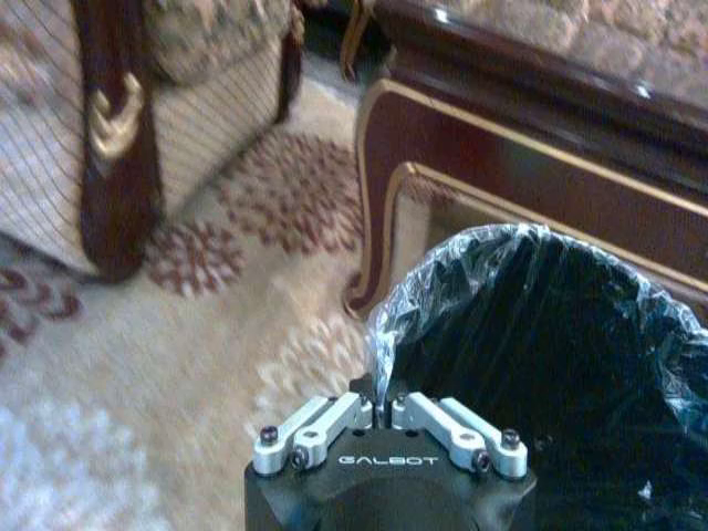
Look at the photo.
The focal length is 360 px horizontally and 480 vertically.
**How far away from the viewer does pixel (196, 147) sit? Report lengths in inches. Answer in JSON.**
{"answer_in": 34.9}

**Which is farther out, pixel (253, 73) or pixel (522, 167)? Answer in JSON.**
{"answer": "pixel (253, 73)"}

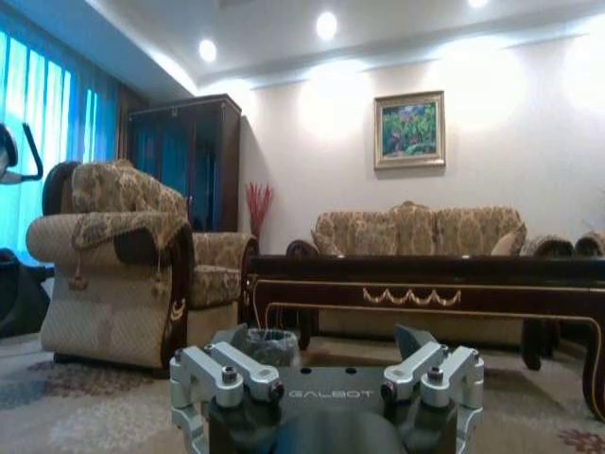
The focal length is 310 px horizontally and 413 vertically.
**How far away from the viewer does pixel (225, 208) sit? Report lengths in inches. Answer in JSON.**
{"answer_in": 153.2}

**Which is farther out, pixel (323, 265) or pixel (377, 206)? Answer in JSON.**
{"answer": "pixel (377, 206)"}

